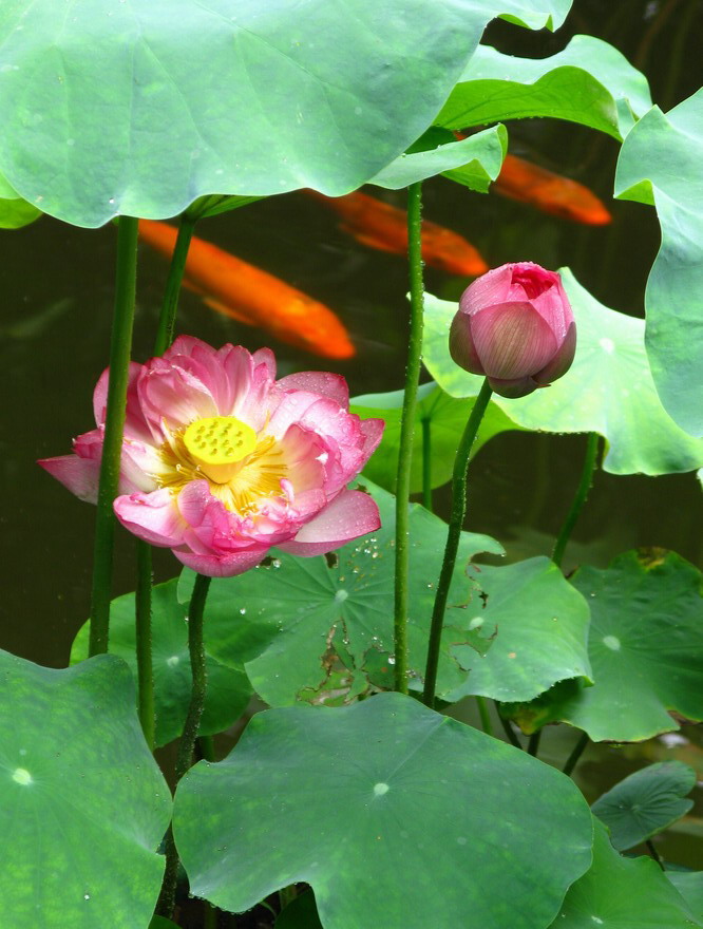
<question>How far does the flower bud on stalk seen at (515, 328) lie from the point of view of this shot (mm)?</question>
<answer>859 millimeters</answer>
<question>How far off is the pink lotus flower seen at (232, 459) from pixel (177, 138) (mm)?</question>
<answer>179 millimeters</answer>
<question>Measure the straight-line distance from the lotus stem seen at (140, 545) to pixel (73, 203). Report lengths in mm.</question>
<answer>215 millimeters</answer>
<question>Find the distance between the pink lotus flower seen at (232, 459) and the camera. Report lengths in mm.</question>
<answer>870 millimeters</answer>
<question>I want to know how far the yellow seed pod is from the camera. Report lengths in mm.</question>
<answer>874 millimeters</answer>
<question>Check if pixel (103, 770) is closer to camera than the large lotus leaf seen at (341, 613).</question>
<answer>yes</answer>
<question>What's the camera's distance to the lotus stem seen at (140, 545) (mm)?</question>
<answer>904 millimeters</answer>
